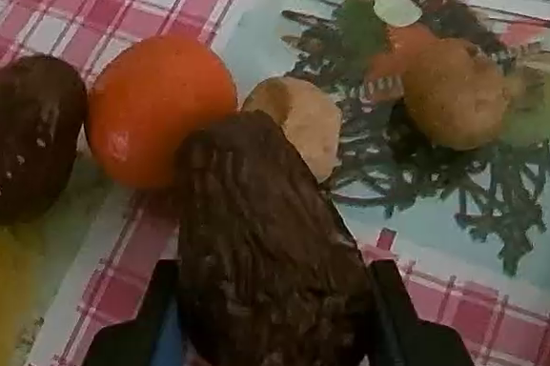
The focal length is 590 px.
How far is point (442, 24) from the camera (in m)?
0.157
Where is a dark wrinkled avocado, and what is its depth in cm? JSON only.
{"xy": [275, 291], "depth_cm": 9.5}
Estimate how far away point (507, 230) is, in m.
0.133
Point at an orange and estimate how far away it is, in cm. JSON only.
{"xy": [164, 89], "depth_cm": 11.7}
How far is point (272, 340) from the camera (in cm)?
9.4
